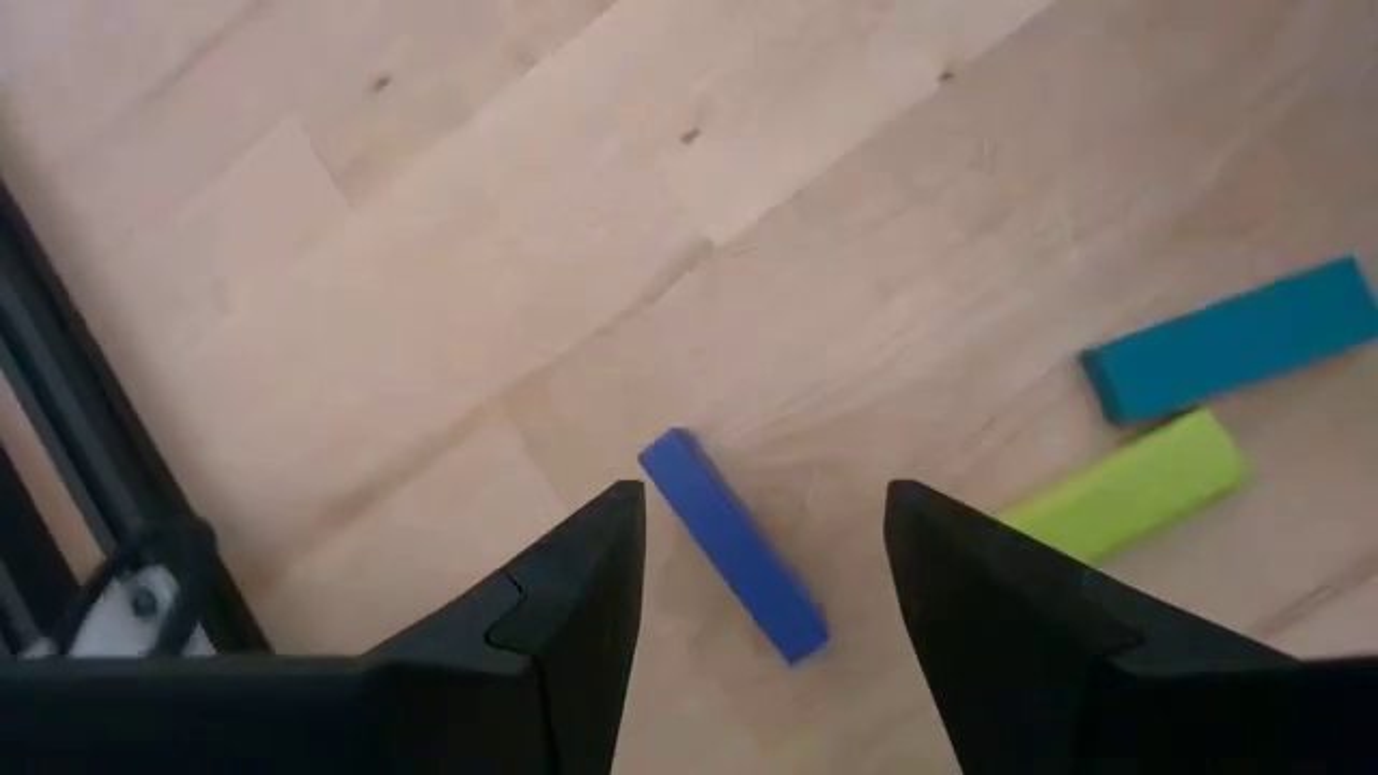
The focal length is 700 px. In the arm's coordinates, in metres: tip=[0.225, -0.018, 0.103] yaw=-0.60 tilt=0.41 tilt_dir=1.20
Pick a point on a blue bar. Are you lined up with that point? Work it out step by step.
Blue bar: pixel (767, 588)
Going straight down, the gripper lands at: (764, 471)
Offset right in the image ≈ 0.001 m
Offset up in the image ≈ -0.033 m
Image right, in the arm's axes = (cos(yaw), sin(yaw)) = (cos(-0.60), sin(-0.60)) = (0.825, -0.565)
Image up, in the arm's axes = (-sin(yaw), cos(yaw)) = (0.565, 0.825)
Move = offset right · image right + offset up · image up = 0.001 · (0.825, -0.565) + (-0.033) · (0.565, 0.825) = (-0.018, -0.028) m
Target = tip + move = (0.225, -0.018) + (-0.018, -0.028) = (0.207, -0.046) m
Distance to move = √((-0.018)² + (-0.028)²) = 0.033 m
Lined up (within 0.02 m)? 0.033 ≥ 0.02, so no
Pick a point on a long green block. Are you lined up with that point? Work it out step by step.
Long green block: pixel (1178, 466)
Going straight down, the gripper lands at: (764, 471)
Offset right in the image ≈ 0.118 m
Offset up in the image ≈ 0.002 m
Image right, in the arm's axes = (cos(yaw), sin(yaw)) = (cos(-0.60), sin(-0.60)) = (0.825, -0.565)
Image up, in the arm's axes = (-sin(yaw), cos(yaw)) = (0.565, 0.825)
Move = offset right · image right + offset up · image up = 0.118 · (0.825, -0.565) + 0.002 · (0.565, 0.825) = (0.098, -0.065) m
Target = tip + move = (0.225, -0.018) + (0.098, -0.065) = (0.323, -0.083) m
Distance to move = √(0.098² + (-0.065)²) = 0.118 m
Lined up (within 0.02 m)? 0.118 ≥ 0.02, so no
